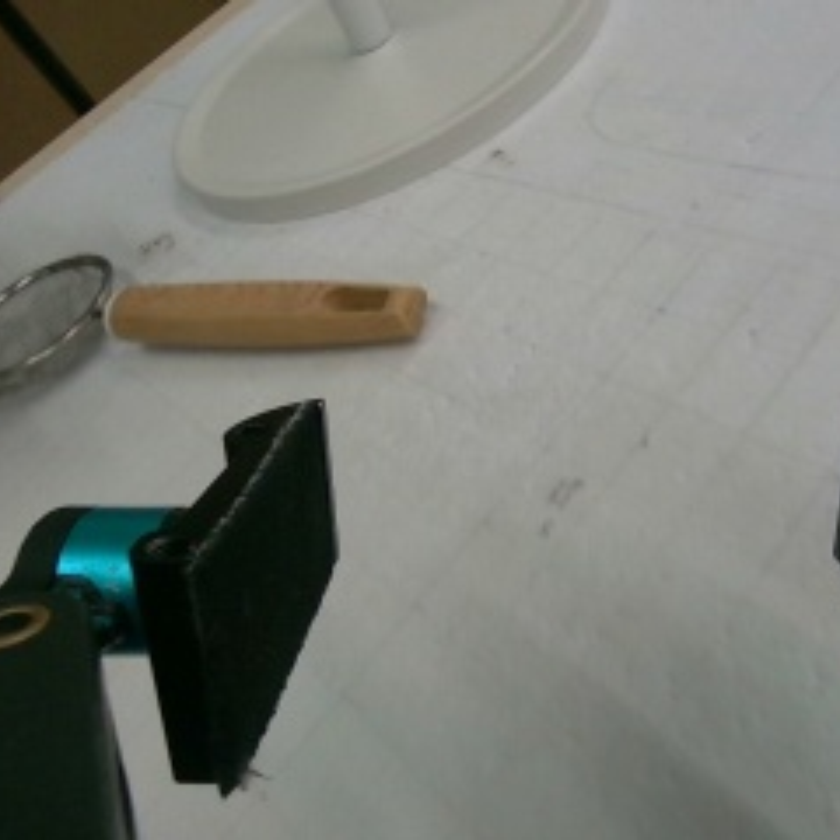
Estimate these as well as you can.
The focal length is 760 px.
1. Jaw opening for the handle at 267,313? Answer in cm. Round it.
2
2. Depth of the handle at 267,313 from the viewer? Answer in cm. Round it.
23
